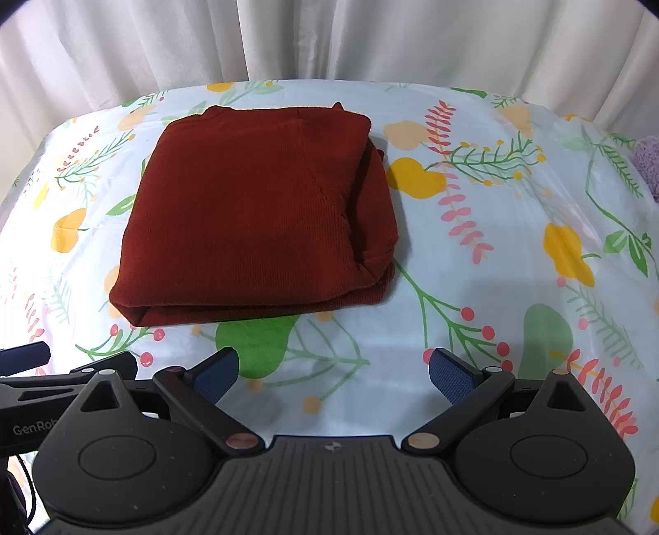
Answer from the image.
> Estimate the camera's range to the surface at column 151, row 347. No need to be exact.
21 centimeters
> Depth-wise, how much farther is the surface at column 148, row 123 than the surface at column 200, row 332? No need to be exact.
15 centimeters
> Measure how much further back the surface at column 406, row 77 is relative to the surface at column 545, row 213. No need to be exact.
16 centimeters
> What's the camera depth reading for the surface at column 201, row 36? No need to be exact.
34 centimeters
> Between the surface at column 201, row 36 and the surface at column 545, row 213, what's the distance? No need to be exact.
54 centimeters
> Is the surface at column 511, row 117 in excess of 18 centimeters from the lens?
Yep
